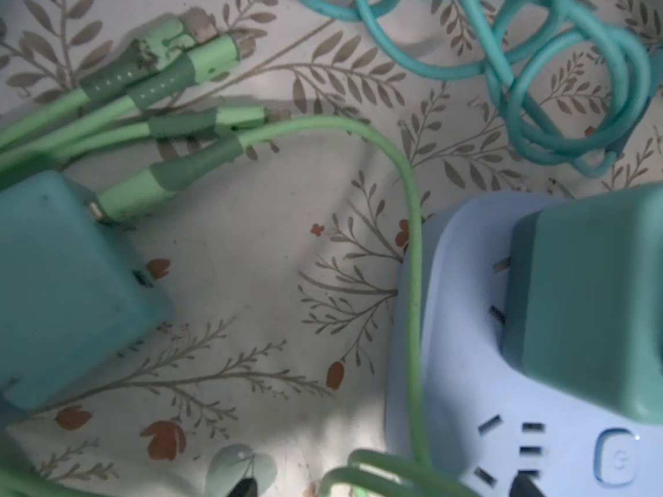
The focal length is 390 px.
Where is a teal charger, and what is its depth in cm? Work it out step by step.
Location: (631, 266)
Edges: (618, 413), (640, 187)
Size in pixels = √((640 - 618)² + (413 - 187)²) = 227 px
True size ≈ 3.8 cm
Depth = focal length × true size / size in pixels = 390 × 3.8 / 227 = 6.5 cm
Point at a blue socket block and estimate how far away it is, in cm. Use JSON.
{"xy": [14, 293], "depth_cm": 8.5}
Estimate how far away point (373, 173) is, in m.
0.13
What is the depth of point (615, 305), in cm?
7.2
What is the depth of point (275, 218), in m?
0.12
